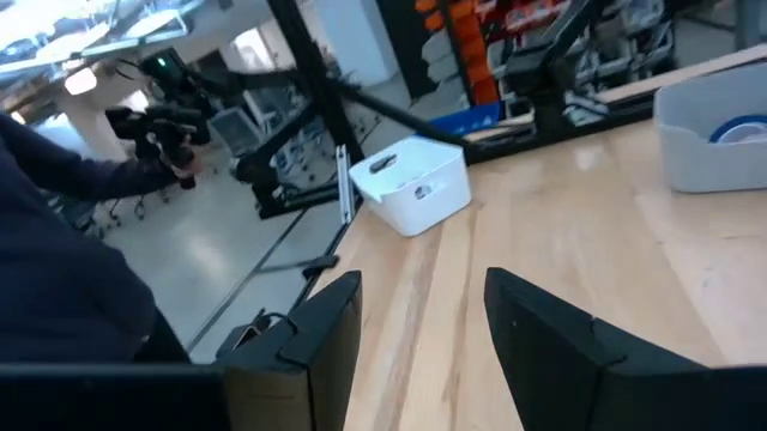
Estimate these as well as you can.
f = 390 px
**Sideways adjustment for the white bin located at 707,167?**
From here, 31.2 centimeters to the right.

**How far into the scene is the white bin located at 707,167, counting from the camera?**
Estimated at 38.4 centimeters.

